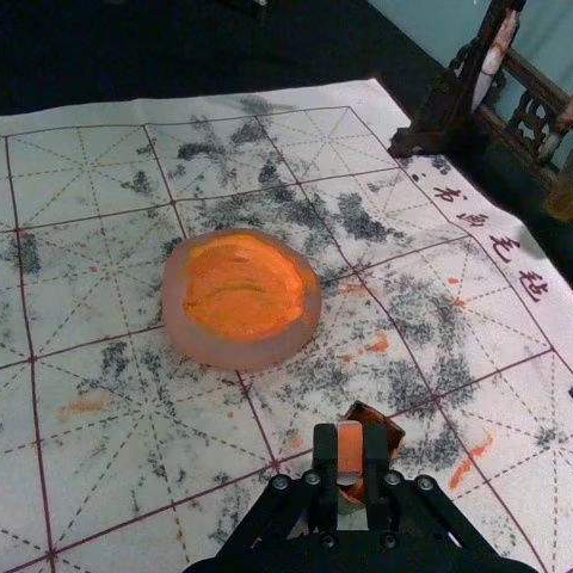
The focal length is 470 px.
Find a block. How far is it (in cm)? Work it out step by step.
Location: (350, 451)
Edges: (350, 420), (350, 485)
Size in the image = 485 - 420 = 65 px
Real size ≈ 2.1 cm
Depth = focal length × real size / size in the image = 470 × 2.1 / 65 = 15.2 cm
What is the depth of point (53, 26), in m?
0.47
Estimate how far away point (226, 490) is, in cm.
22.0
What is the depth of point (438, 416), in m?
0.26
